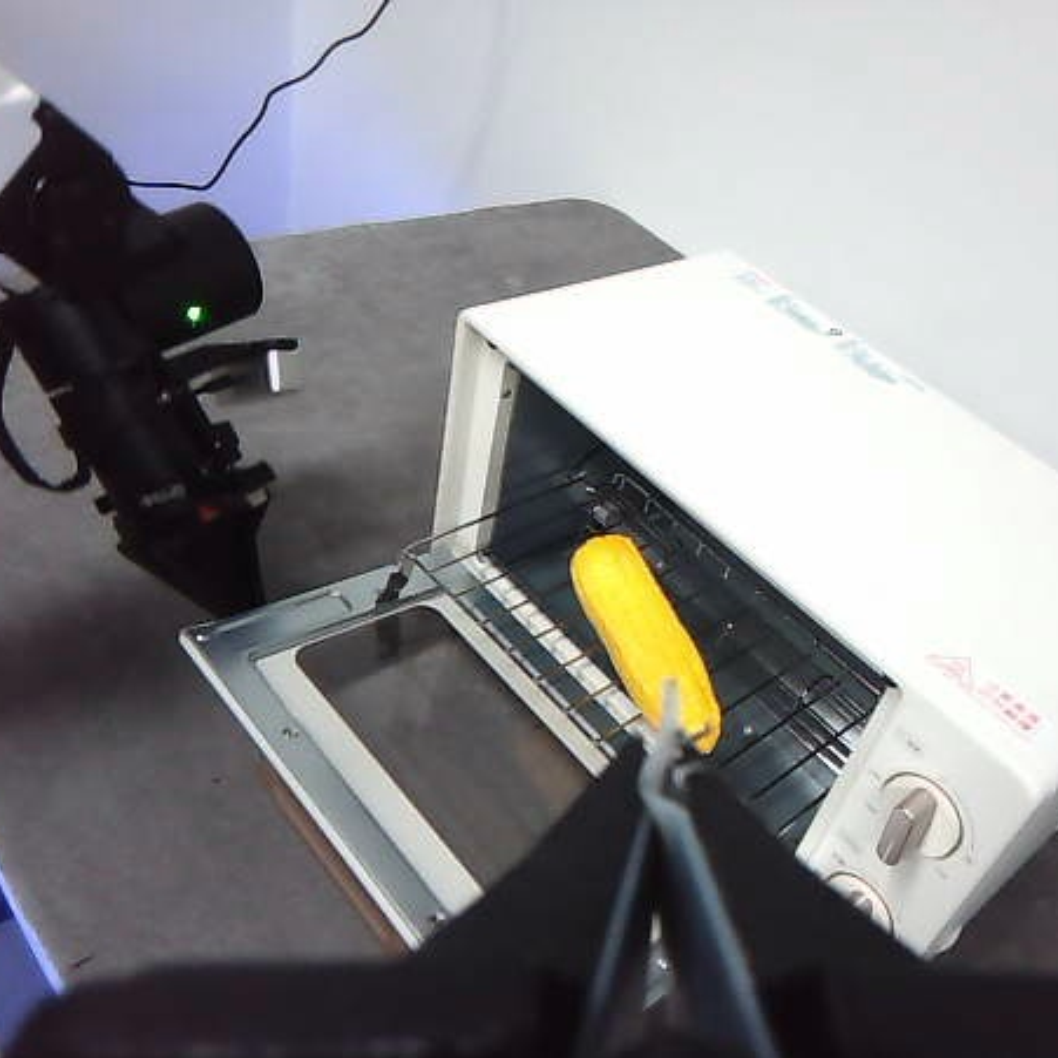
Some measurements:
[request] width check, the corn vs 0.02 metres: is it wider
[reply] yes
[request] Longest visible extent of the corn (metres)? Roughly is fine.
[reply] 0.12 metres
[request] Find the depth of the oven. In metres, please. Roughly is fine.
[reply] 0.52 metres
